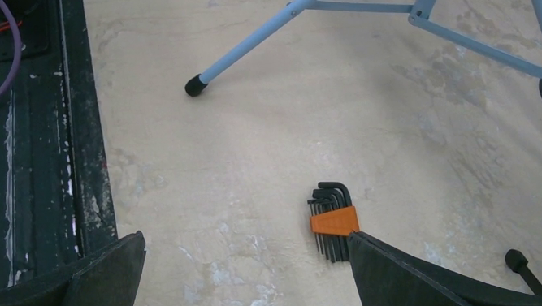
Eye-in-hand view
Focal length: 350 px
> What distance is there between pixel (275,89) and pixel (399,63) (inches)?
approx 6.4 in
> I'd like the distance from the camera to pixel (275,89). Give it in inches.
Pixel (275,89) sits about 17.1 in away.
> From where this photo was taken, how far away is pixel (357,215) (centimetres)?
It's roughly 36.1 cm from the lens.
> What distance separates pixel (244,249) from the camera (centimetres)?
Somewhere near 34.3 cm.
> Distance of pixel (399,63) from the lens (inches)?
Close to 18.0 in.
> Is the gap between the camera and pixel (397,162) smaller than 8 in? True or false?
False
